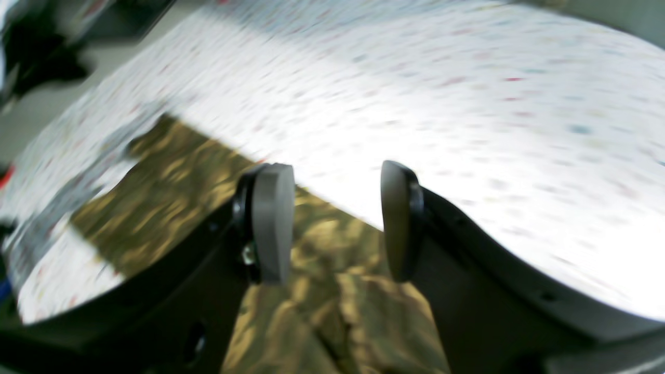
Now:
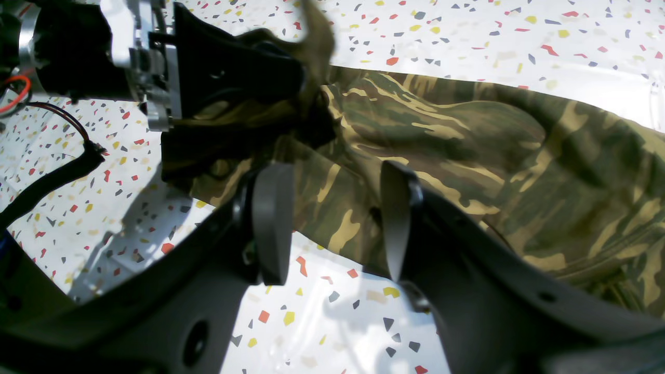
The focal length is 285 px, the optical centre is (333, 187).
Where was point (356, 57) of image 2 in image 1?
hidden
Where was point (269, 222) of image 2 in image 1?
on the gripper
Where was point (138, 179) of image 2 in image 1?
hidden
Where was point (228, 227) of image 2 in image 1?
on the gripper
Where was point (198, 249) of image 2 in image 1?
on the gripper
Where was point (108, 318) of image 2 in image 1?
on the gripper
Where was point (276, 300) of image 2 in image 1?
out of view
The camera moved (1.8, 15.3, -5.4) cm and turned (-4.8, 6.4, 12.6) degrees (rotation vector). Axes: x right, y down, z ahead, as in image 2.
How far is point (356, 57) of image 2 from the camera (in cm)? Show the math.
Same point in image 1: hidden, so can't triangulate
Estimated depth ~ 37.6 cm
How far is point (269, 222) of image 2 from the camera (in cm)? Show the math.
Same point in image 1: it moves with the camera, so can't triangulate
Estimated depth ~ 8.4 cm
